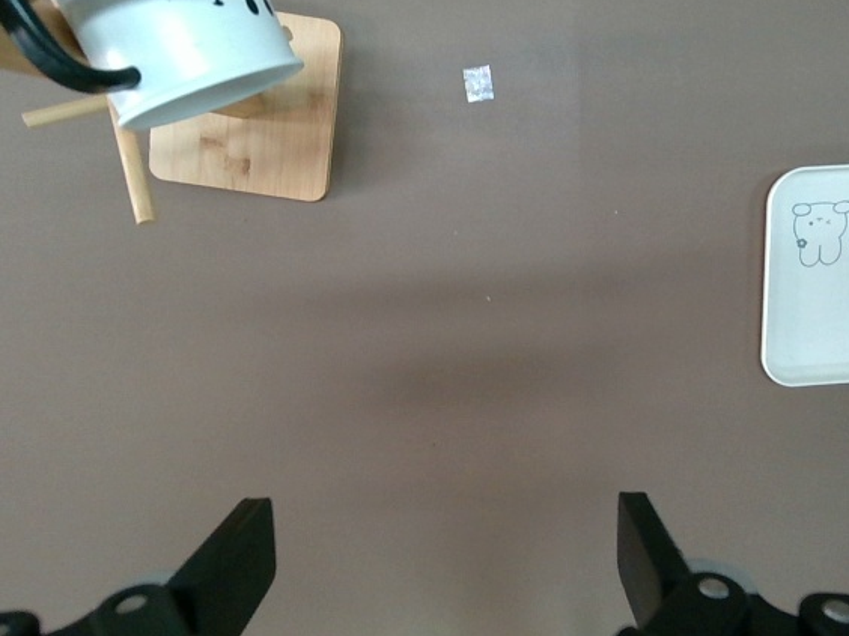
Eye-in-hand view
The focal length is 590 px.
- To aim at the cup at <173, 18>, where should the TCP go, across and up or down?
- Depth aside, aligning with the cup at <173, 18> needs a move of 4.9 inches left and 6.7 inches up.
- how much further does the gripper need to advance to be level with the cup at <173, 18>
- The approach depth from the fingertips to the cup at <173, 18> is about 4.0 inches.
